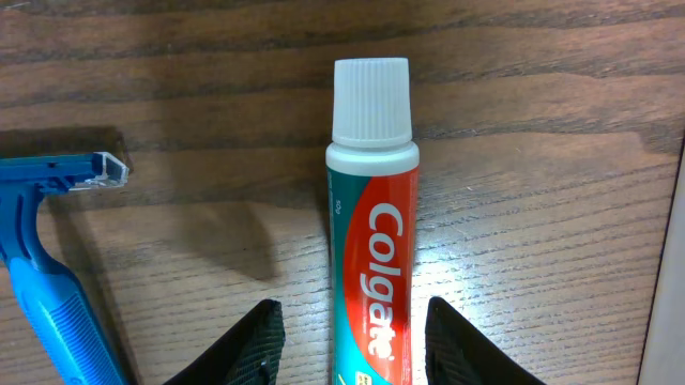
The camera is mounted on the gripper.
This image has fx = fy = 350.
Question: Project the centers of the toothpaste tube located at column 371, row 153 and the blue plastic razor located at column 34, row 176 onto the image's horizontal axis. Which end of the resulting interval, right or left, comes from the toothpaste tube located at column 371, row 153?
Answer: Right

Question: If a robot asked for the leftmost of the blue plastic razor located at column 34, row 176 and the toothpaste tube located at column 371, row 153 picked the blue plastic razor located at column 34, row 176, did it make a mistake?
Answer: No

